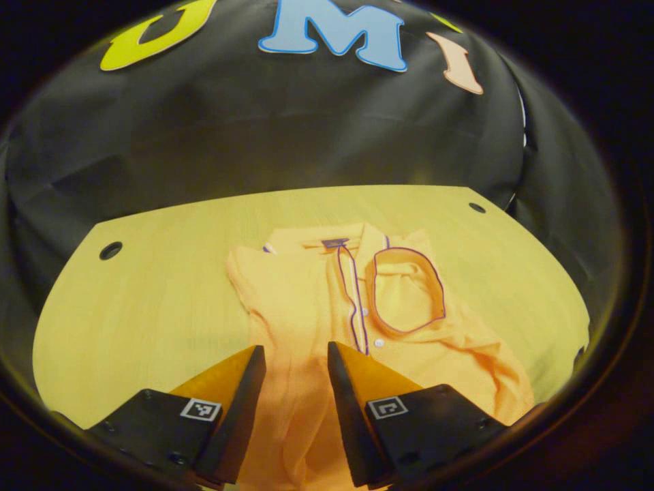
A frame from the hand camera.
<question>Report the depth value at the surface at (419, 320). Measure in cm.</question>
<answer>20.0 centimetres</answer>
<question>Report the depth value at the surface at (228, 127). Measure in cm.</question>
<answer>33.1 centimetres</answer>
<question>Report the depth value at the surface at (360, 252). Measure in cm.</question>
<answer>27.4 centimetres</answer>
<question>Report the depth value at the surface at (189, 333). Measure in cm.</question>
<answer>16.3 centimetres</answer>
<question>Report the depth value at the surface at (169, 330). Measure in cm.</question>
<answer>15.9 centimetres</answer>
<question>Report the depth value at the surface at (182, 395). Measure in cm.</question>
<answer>6.0 centimetres</answer>
